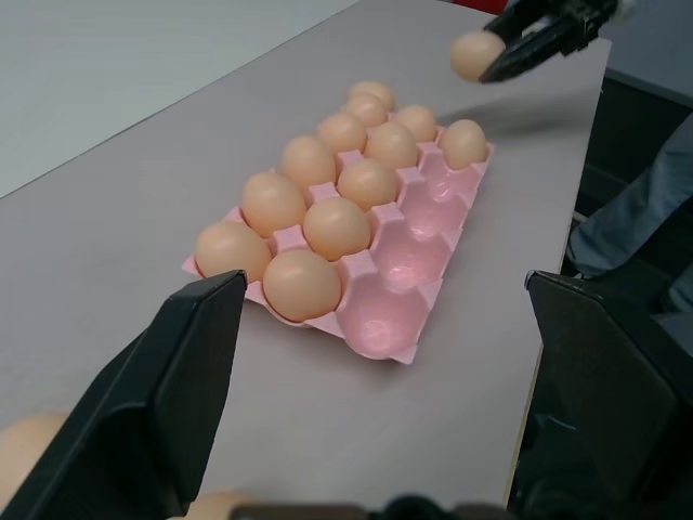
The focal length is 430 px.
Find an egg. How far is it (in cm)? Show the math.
Pixel: (301, 286)
Edges: (264, 294), (337, 274)
Size in the image = sqrt((337 - 264)^2 + (294 - 274)^2) = 76 px
Real size: about 4.0 cm
Distance from the camera = focal length * real size / size in the image = 430 * 4.0 / 76 = 22.6 cm
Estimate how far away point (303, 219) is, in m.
0.26
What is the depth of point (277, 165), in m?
0.35
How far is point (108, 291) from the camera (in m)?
0.25
